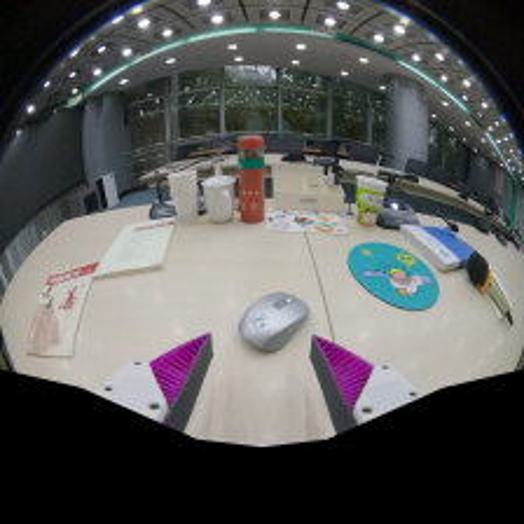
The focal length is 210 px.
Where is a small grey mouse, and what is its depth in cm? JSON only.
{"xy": [274, 319], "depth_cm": 23.0}
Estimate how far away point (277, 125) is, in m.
4.226
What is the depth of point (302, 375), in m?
0.201
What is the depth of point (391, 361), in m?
0.199
